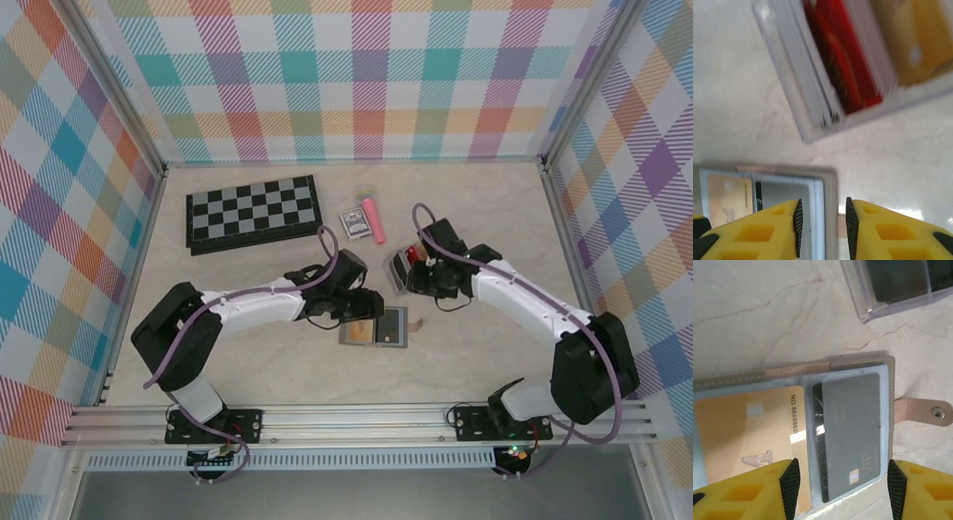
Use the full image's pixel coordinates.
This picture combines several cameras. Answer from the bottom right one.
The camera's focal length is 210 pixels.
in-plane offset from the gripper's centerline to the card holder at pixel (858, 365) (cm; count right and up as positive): (1.1, 2.0)
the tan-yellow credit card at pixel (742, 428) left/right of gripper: left
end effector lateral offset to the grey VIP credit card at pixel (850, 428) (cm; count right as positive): 0.5
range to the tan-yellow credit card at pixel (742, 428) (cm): 11.0
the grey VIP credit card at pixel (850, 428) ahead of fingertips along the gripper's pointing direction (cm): 5.4
